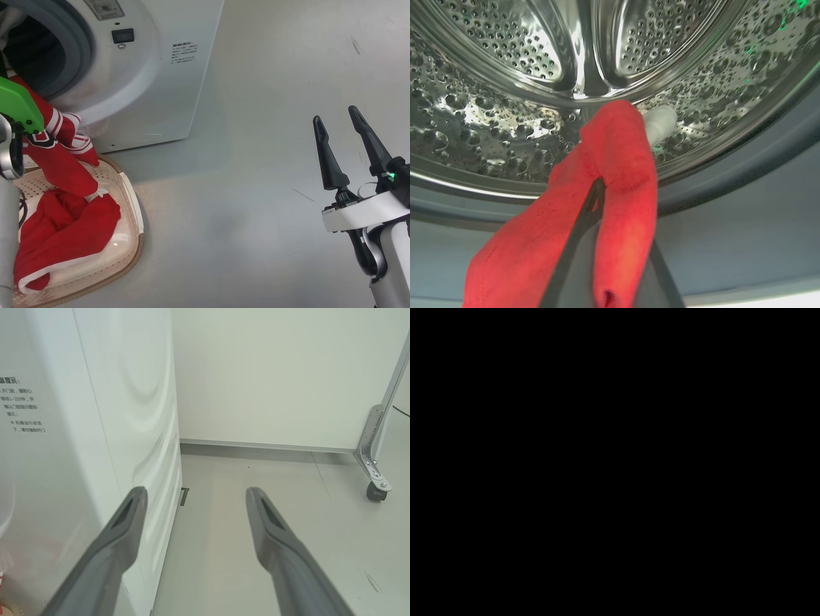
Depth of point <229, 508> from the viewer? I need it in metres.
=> About 0.748 m.
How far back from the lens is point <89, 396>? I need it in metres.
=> About 0.232 m.
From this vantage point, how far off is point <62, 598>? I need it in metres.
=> Point <62, 598> sits about 0.055 m away.
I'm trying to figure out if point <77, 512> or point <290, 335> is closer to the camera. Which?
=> point <77, 512>
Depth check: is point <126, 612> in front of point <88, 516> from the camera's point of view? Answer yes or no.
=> No.
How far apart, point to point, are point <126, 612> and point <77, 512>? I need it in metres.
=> approx 0.226 m
